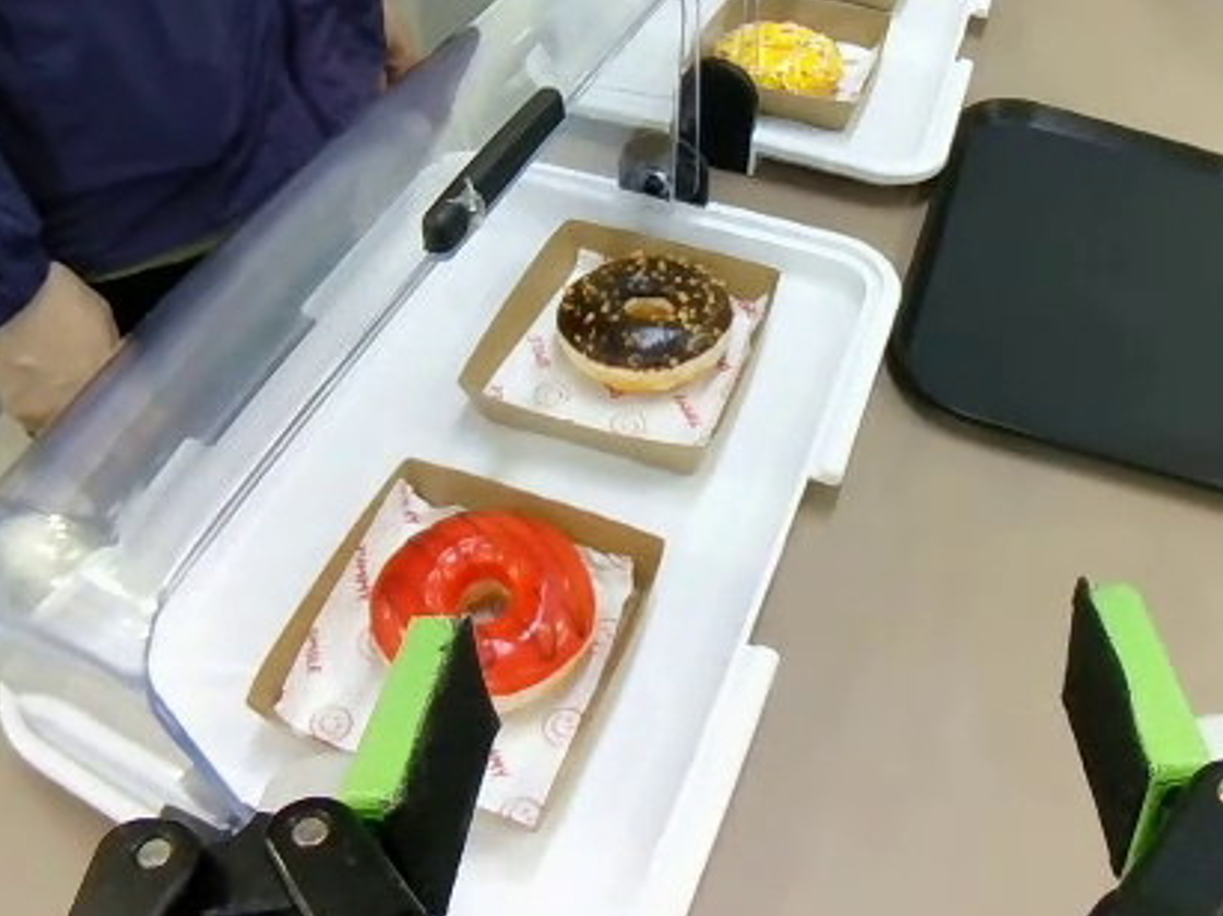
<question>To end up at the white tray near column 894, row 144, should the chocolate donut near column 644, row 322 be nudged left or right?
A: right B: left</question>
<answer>A</answer>
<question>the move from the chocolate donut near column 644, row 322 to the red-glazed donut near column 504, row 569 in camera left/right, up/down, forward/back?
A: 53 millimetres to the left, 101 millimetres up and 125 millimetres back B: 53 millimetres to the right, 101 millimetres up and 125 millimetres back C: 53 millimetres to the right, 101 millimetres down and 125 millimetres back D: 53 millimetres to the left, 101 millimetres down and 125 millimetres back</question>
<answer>D</answer>
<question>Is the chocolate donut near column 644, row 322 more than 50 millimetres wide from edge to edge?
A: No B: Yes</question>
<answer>B</answer>
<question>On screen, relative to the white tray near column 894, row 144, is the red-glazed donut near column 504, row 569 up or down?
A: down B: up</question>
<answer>A</answer>
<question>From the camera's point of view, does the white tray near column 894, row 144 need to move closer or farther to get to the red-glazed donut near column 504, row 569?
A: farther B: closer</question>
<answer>B</answer>
